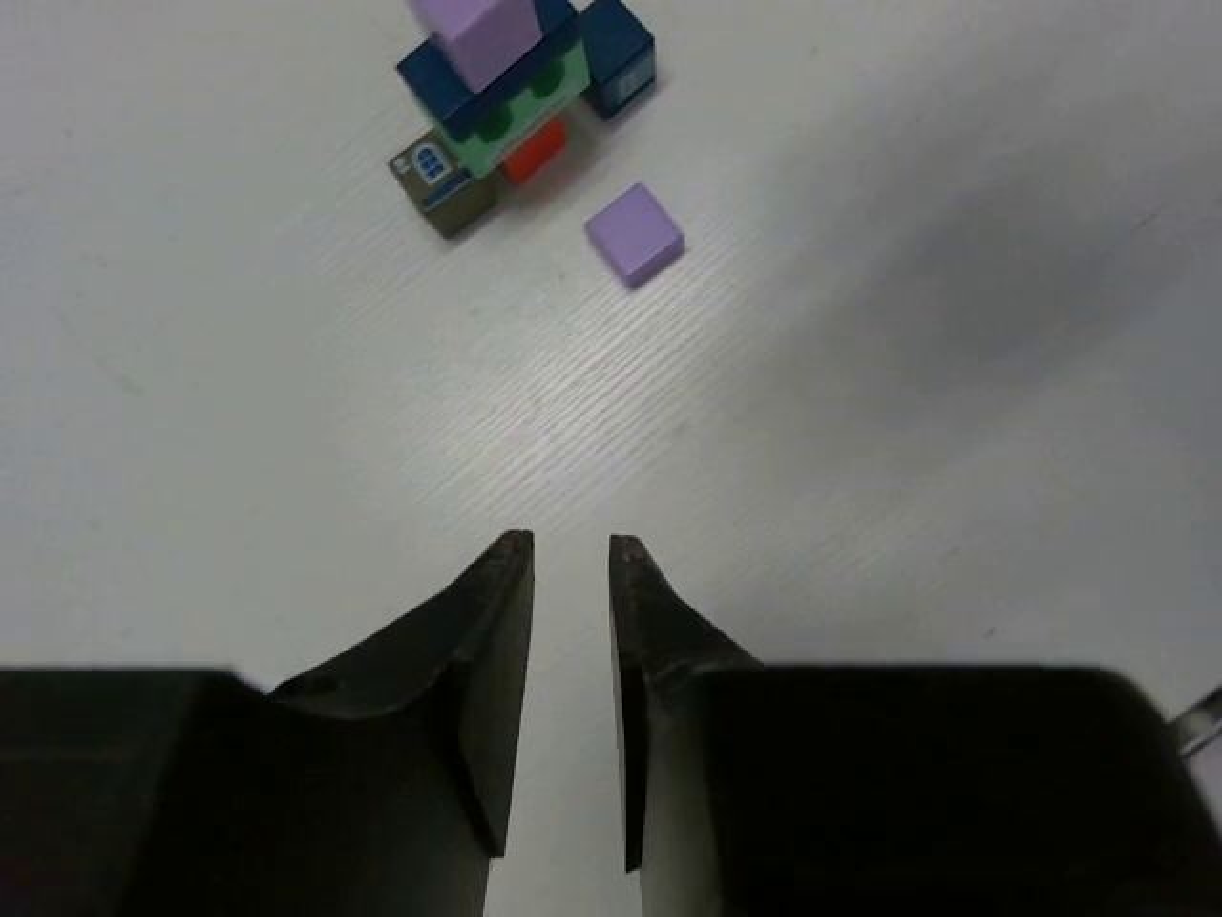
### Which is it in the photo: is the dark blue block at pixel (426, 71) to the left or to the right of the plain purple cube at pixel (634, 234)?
left

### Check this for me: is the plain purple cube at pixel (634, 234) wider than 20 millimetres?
yes

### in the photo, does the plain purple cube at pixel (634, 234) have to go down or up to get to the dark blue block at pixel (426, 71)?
up

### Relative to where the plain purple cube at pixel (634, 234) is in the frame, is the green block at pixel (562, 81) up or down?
up

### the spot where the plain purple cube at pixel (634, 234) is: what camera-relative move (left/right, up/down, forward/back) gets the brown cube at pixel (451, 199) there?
74 millimetres to the right, 13 millimetres down and 4 millimetres forward

